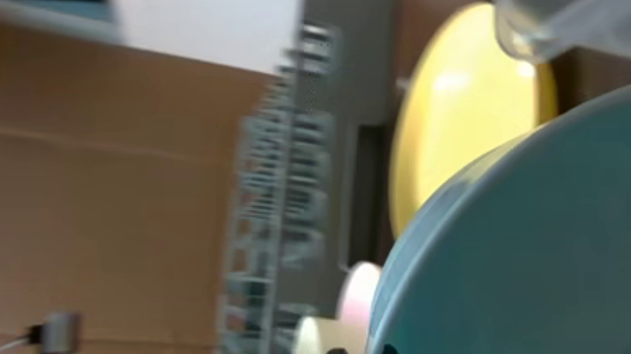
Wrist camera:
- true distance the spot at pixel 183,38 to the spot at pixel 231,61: 114 mm
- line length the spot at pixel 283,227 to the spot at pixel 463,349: 386 mm
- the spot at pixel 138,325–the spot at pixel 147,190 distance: 270 mm
